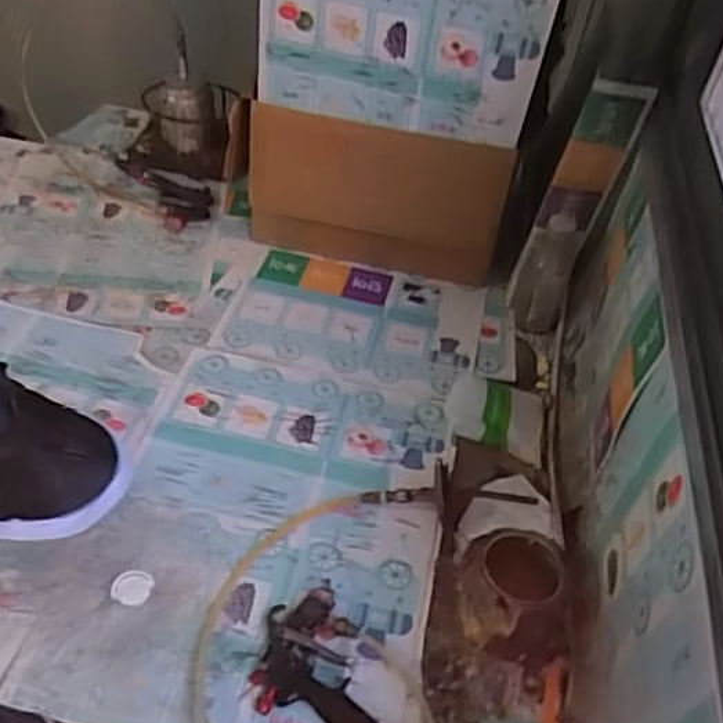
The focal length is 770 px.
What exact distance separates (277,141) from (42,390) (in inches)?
19.97

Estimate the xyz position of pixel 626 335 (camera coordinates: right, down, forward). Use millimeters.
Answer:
(311, -30, 913)

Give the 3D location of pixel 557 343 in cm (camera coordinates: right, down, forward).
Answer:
(30.0, -2.6, 118.8)

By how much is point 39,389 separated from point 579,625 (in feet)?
2.43

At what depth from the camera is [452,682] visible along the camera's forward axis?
2.639 ft

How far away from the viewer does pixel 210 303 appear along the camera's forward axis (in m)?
1.21

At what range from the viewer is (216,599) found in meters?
0.84

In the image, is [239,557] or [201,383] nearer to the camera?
[239,557]

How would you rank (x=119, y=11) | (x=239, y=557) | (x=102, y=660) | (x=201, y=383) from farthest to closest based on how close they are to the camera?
(x=119, y=11) → (x=201, y=383) → (x=239, y=557) → (x=102, y=660)

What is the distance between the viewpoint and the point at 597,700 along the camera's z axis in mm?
735

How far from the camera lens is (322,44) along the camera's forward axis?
1085 mm

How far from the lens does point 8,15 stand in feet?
4.50

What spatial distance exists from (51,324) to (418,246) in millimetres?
572

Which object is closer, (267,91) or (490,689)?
(490,689)

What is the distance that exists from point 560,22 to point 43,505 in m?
0.99

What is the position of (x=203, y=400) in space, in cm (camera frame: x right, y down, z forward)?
(-21.6, 5.4, 105.0)

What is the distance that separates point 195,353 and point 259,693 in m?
0.51

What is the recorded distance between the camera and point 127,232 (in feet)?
4.33

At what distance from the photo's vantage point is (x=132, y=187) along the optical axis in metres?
1.42

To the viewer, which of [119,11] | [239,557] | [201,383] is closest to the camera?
[239,557]

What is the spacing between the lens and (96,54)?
1.42 metres

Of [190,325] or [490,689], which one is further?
[190,325]

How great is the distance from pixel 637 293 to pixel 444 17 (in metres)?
0.45
